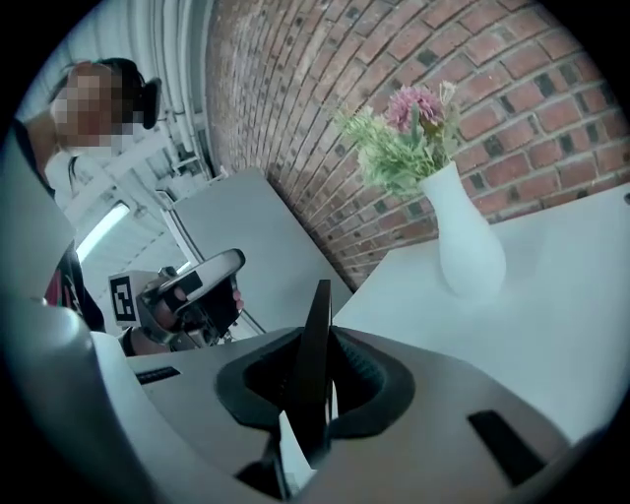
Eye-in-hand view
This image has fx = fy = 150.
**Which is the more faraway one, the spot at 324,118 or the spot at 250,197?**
The spot at 250,197

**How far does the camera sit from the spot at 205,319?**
~17.1 cm

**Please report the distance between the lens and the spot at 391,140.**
~14.3 cm

